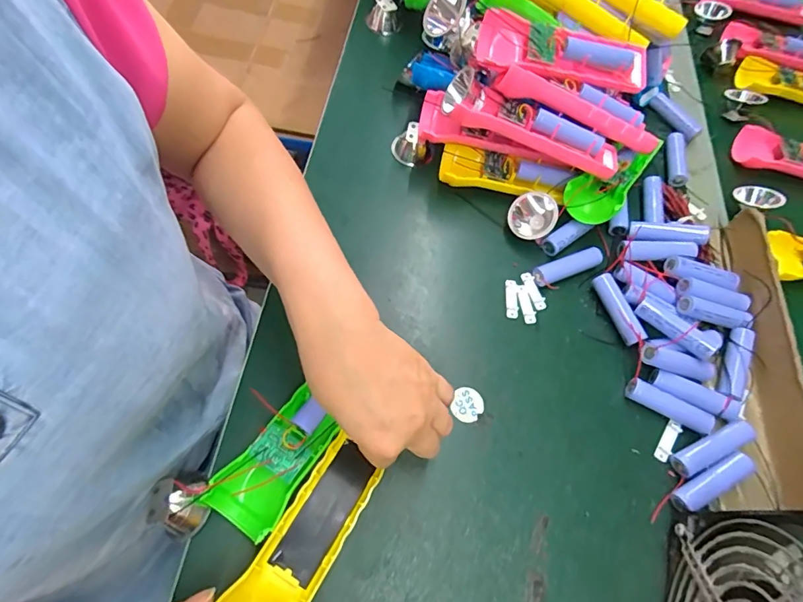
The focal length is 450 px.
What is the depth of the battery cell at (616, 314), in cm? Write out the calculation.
Endpoints: (599, 275), (638, 343)
True size ~ 6.9 cm
Apparent size = sqrt((638 - 599)**2 + (343 - 275)**2) = 78 px
Depth = focal length * true size / apparent size = 450 * 6.9 / 78 = 39.8 cm
